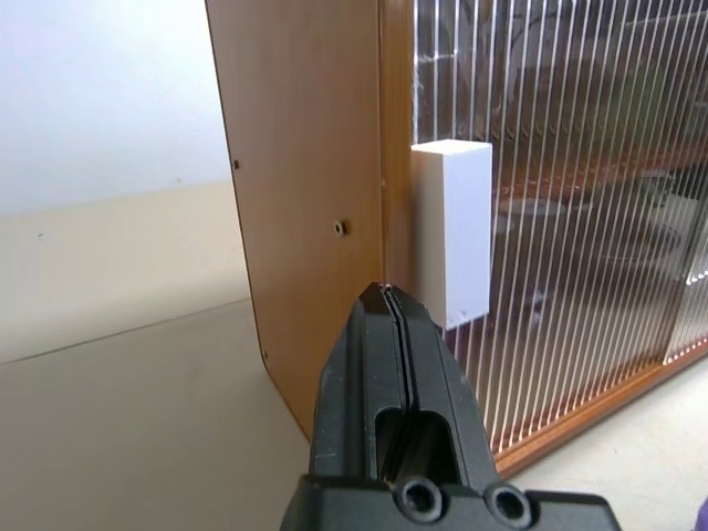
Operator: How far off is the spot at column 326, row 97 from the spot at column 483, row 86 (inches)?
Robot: I'd say 1.7 inches.
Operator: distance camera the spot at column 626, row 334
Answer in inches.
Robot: Maybe 8.1 inches.
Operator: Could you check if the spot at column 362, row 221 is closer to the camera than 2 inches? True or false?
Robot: False
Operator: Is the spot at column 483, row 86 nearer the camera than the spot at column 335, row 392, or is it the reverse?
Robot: The spot at column 335, row 392, it seems.
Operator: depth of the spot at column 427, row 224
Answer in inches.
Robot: 4.4 inches.
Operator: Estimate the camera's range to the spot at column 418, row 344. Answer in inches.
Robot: That's 3.1 inches.
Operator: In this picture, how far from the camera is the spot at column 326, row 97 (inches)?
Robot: It's roughly 4.7 inches from the lens.
